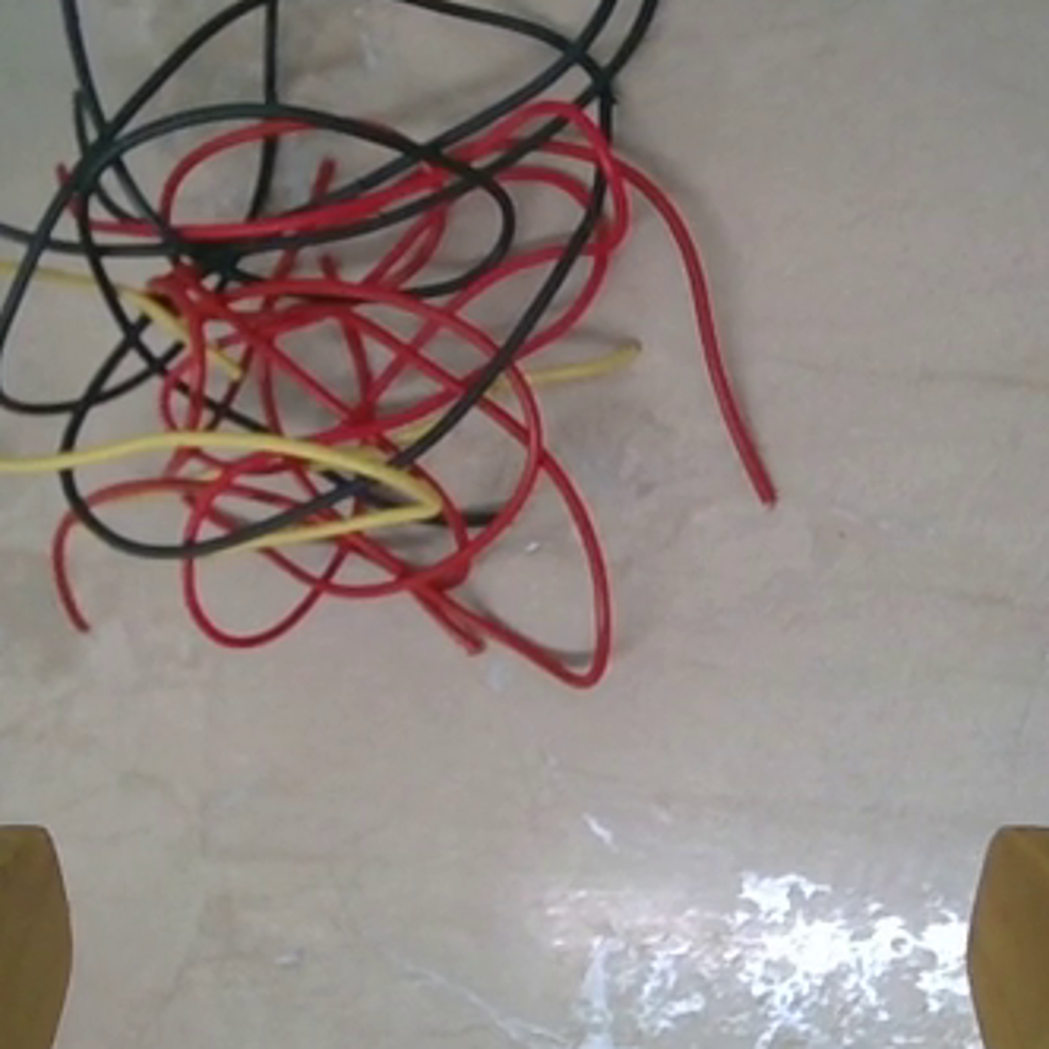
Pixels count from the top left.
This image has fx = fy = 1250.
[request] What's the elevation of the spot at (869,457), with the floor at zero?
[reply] 0.000 m.
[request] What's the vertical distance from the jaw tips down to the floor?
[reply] 0.184 m.
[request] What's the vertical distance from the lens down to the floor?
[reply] 0.264 m.
